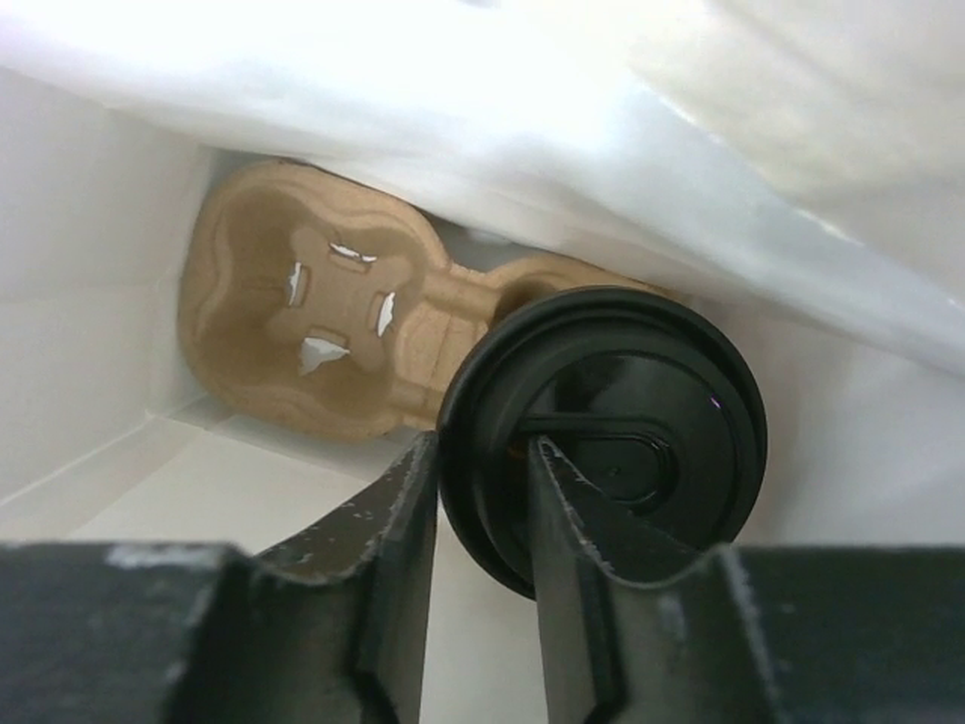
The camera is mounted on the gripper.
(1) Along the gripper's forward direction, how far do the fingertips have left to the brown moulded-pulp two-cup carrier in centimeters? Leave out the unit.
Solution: 12.0
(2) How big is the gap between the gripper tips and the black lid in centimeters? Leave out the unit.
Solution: 4.1
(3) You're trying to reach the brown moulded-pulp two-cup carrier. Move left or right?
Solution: left
